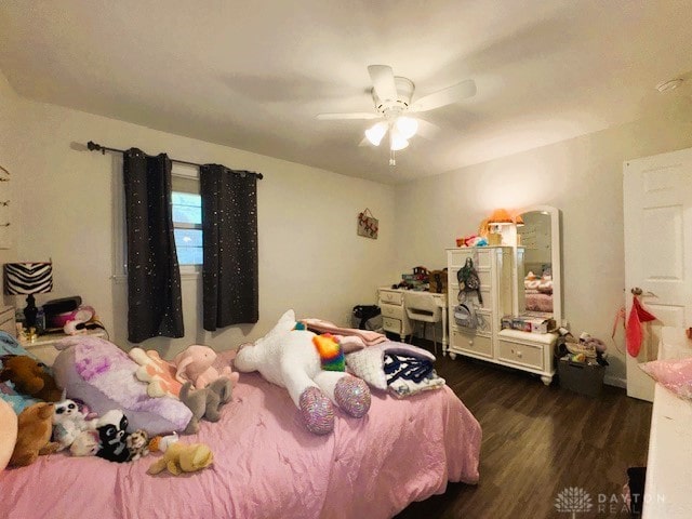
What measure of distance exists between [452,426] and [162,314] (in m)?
2.39

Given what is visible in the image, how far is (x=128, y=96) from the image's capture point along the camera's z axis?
202 cm

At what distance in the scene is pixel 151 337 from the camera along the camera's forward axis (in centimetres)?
251

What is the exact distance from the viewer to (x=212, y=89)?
1.95 meters

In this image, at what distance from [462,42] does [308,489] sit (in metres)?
2.16

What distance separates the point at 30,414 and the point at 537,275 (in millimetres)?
3718

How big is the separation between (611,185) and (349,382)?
2.99 m

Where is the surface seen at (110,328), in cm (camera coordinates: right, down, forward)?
(-191, 56, 236)

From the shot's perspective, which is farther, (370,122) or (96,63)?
(370,122)

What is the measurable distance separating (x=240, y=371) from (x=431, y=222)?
3.15 meters

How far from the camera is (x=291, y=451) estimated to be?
105 cm

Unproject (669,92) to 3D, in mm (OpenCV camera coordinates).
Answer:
(2211, -1141, 1981)

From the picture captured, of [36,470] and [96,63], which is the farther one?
[96,63]

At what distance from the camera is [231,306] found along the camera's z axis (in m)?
2.87

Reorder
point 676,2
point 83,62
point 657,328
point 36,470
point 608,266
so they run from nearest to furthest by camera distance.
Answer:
point 36,470
point 676,2
point 83,62
point 657,328
point 608,266

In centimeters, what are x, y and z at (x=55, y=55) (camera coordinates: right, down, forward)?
(-162, -114, 162)

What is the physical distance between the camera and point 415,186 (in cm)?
422

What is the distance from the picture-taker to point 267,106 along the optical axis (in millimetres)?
2168

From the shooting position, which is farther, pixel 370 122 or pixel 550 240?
pixel 550 240

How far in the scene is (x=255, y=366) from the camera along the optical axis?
167 centimetres

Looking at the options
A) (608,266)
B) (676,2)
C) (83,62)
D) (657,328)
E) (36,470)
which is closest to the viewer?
(36,470)

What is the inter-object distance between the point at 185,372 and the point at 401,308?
2.78 meters

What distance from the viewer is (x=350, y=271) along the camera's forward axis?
398 cm
